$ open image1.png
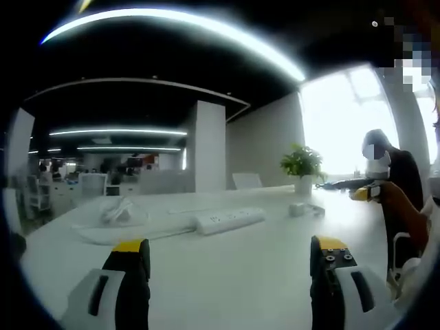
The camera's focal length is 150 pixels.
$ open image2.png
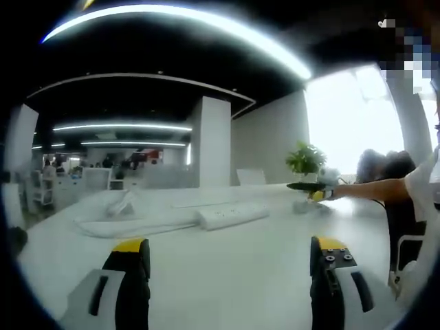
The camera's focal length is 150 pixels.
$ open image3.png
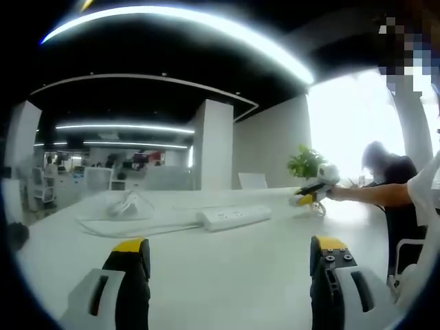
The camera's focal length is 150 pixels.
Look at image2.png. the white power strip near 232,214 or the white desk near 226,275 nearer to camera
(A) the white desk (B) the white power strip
A
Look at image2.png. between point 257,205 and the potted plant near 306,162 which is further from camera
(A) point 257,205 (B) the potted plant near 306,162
B
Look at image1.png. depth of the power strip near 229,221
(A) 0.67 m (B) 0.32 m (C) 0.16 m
B
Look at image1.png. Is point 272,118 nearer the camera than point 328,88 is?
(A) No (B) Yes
A
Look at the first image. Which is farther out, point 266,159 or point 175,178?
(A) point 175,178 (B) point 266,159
B
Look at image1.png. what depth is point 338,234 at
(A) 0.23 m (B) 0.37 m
A
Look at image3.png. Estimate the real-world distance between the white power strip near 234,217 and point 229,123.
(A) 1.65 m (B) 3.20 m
B
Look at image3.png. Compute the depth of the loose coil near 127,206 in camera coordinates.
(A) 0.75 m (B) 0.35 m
B
